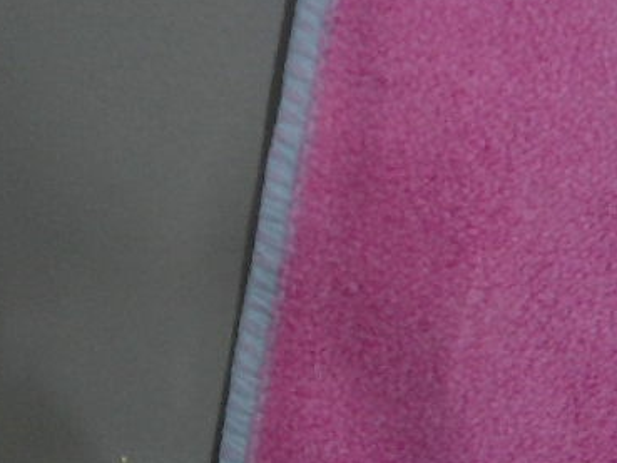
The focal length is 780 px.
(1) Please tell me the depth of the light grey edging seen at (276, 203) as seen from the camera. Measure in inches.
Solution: That's 5.9 inches.
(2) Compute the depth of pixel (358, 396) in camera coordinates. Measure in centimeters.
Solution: It's about 15.8 centimeters away.
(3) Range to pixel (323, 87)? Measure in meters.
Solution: Looks like 0.151 meters.
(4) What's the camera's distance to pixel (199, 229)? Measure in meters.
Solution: That's 0.149 meters.
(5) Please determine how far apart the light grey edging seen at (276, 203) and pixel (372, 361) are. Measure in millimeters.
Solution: It's about 38 millimeters.
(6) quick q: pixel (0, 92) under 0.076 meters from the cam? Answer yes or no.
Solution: no
